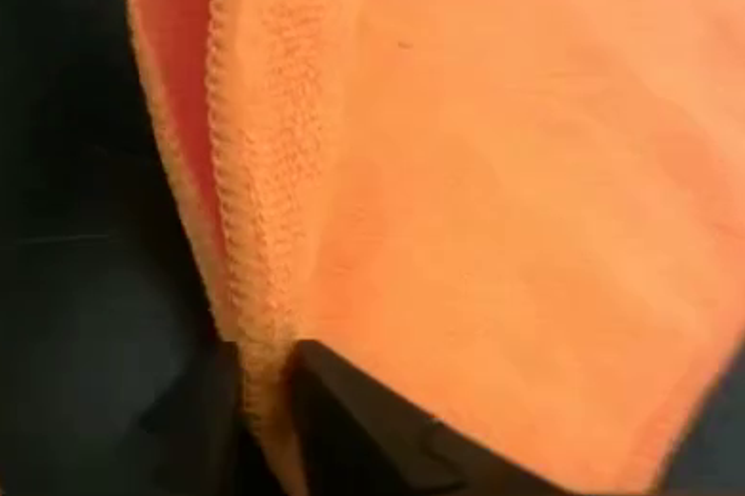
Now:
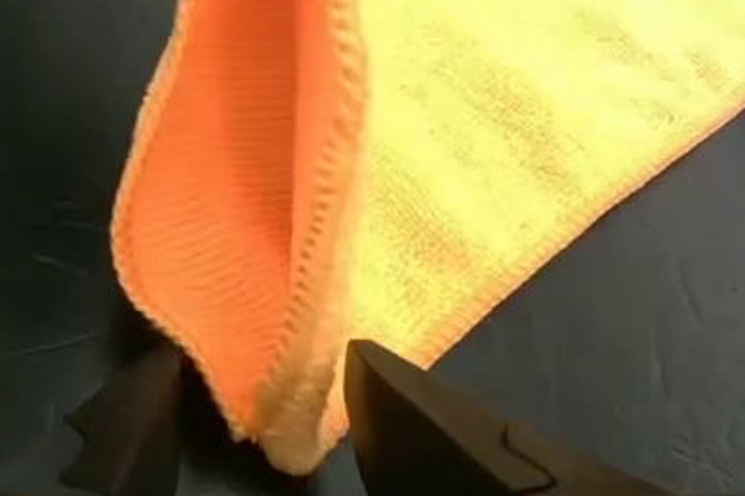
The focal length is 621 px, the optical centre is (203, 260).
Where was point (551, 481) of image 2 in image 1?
on the gripper
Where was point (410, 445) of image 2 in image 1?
on the gripper
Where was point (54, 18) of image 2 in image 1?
out of view
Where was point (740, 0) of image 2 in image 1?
out of view
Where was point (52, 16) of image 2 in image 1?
out of view
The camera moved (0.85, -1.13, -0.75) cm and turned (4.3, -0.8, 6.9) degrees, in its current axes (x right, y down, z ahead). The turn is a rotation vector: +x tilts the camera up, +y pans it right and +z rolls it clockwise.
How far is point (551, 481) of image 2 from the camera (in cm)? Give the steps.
Same point in image 1: it moves with the camera, so can't triangulate
Depth by eye ≈ 5.9 cm
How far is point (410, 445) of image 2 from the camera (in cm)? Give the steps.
Same point in image 1: it moves with the camera, so can't triangulate
Depth by eye ≈ 7.9 cm
